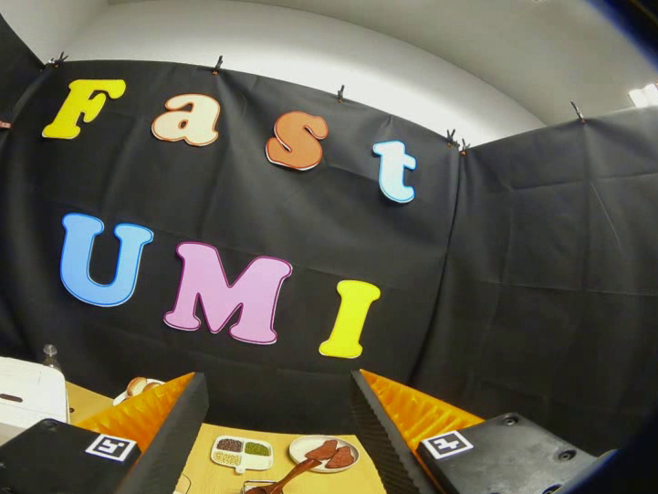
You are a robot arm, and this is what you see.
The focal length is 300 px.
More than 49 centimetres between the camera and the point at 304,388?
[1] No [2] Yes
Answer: [2] Yes
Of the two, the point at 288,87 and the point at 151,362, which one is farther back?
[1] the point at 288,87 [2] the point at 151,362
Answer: [1] the point at 288,87
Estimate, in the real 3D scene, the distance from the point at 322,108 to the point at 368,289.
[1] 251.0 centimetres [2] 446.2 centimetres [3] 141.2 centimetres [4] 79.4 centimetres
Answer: [4] 79.4 centimetres
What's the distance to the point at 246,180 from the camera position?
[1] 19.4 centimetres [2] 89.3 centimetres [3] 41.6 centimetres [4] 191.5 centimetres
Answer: [2] 89.3 centimetres
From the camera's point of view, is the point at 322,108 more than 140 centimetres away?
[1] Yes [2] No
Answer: [2] No
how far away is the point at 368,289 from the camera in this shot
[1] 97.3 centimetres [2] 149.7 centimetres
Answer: [1] 97.3 centimetres
